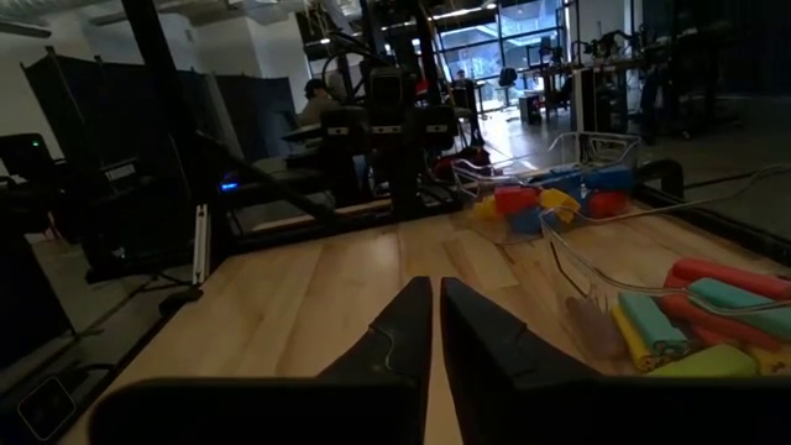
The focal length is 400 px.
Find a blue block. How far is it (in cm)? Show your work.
Position in the image: (611, 178)
Edge pixels: (583, 178), (633, 178)
Size in the image = 633 - 583 = 50 px
Real size: about 7.7 cm
Distance from the camera = focal length * real size / size in the image = 400 * 7.7 / 50 = 61.6 cm
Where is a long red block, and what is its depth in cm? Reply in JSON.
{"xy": [693, 270], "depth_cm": 34.7}
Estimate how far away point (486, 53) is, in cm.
442.0
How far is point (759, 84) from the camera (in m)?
4.10
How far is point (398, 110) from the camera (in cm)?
57.0
